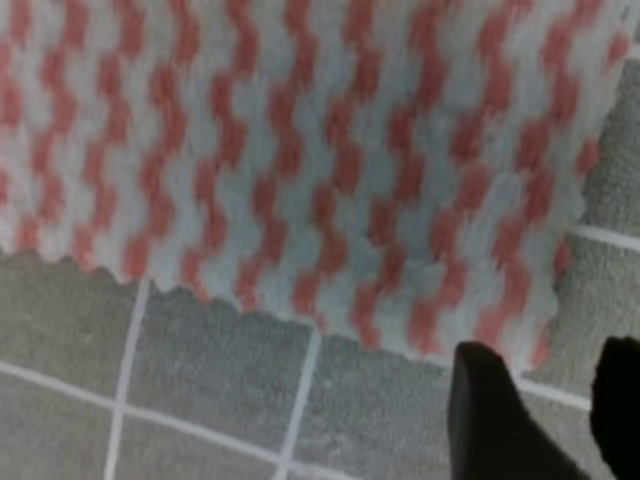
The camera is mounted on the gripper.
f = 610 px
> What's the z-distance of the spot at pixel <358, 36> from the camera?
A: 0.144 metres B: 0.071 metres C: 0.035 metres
A
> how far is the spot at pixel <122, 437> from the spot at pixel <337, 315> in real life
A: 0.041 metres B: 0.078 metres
B
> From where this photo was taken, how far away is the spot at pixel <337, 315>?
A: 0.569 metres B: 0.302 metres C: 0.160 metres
C
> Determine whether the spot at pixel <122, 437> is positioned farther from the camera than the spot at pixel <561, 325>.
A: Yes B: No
A
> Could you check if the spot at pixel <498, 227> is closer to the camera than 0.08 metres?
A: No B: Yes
A
